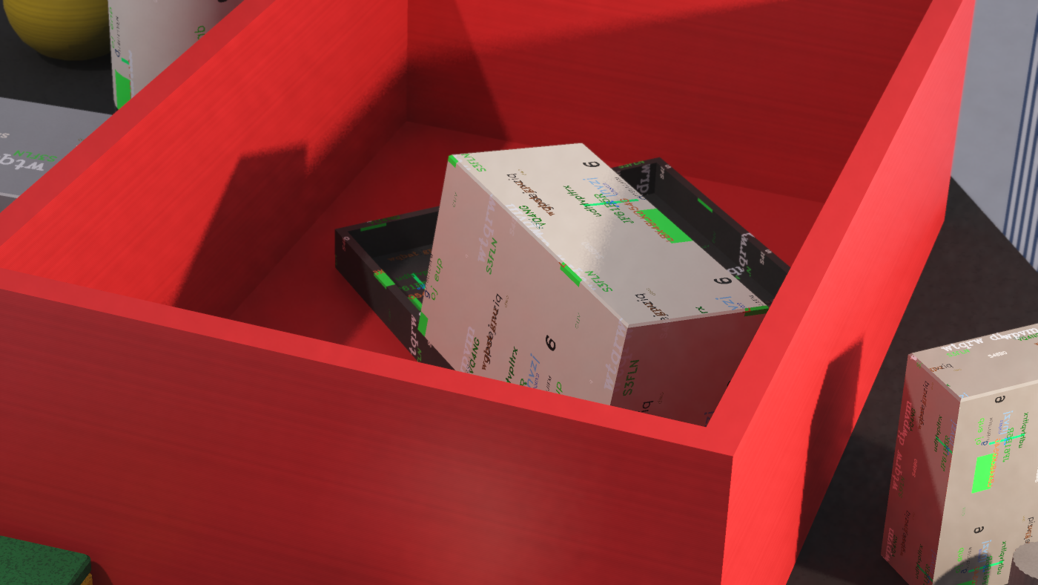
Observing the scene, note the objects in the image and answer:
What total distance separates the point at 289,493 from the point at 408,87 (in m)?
0.388

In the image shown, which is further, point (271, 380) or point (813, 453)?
point (813, 453)

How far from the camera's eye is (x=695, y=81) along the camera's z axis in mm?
1048

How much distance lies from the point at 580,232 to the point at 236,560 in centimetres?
17.2

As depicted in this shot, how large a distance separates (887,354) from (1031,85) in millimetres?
800

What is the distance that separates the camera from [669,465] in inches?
27.17

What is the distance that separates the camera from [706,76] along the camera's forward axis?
1.045m

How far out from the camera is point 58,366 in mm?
753

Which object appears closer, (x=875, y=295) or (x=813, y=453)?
(x=813, y=453)

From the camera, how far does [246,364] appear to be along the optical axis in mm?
726

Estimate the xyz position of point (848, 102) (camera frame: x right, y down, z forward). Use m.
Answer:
(0.141, -0.081, 1.027)

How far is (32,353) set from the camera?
0.754 m

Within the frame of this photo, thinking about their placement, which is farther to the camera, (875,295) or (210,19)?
(210,19)

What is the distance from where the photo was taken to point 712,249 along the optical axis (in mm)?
1011

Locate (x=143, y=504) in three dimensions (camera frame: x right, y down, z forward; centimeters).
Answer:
(-12.0, 6.8, 76.9)

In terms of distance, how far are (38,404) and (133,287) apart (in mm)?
112

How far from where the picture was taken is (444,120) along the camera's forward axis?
1.102 meters
